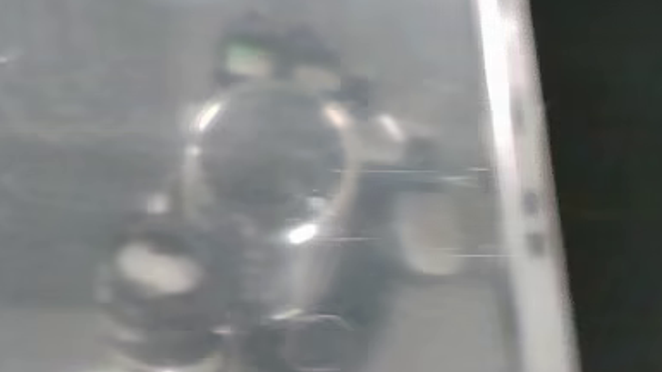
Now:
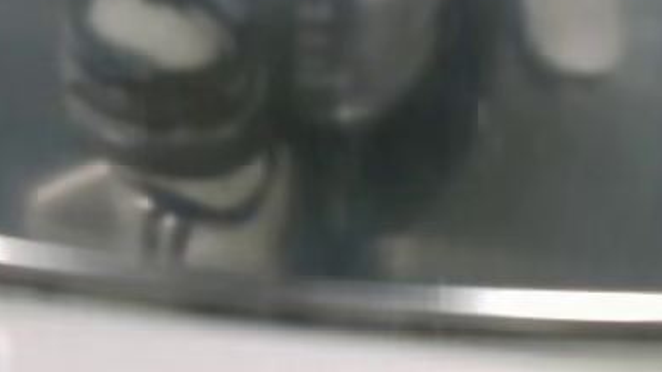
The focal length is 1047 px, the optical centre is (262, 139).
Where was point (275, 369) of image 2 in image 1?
out of view
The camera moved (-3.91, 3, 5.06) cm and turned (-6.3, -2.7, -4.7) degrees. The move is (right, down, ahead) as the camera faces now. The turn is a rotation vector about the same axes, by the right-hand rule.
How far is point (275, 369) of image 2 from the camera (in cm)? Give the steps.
Match in image 1: out of view, so can't triangulate
Estimated depth ≈ 15.0 cm
